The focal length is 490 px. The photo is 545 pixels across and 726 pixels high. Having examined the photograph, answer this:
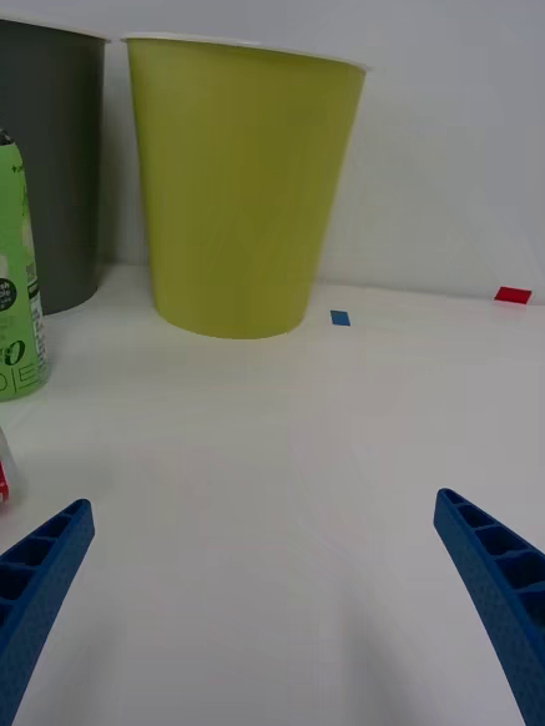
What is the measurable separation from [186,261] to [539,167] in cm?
41.9

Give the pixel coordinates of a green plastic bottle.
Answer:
(0, 267)

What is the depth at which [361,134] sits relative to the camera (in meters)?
0.527

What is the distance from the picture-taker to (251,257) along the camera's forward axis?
16.09 inches

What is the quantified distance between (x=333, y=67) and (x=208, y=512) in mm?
310

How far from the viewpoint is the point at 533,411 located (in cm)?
39.7

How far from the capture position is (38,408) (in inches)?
12.82

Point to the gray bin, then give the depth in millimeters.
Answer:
[43, 152], 376 millimeters

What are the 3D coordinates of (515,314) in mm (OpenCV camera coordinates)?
(292, -58, 589)

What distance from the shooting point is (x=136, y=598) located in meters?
0.216

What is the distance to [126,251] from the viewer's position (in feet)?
1.886

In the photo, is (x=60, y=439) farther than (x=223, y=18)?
No

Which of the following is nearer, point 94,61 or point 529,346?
point 94,61

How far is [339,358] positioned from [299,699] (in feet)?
0.951

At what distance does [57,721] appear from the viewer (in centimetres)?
17.1

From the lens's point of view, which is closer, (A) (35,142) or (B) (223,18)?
(A) (35,142)

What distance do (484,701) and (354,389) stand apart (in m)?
0.231

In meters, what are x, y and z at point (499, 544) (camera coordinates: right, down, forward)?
(0.059, 0.048, 0.128)

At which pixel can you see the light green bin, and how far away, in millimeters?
(238, 185), 375 millimeters

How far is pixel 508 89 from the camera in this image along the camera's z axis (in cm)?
51.0
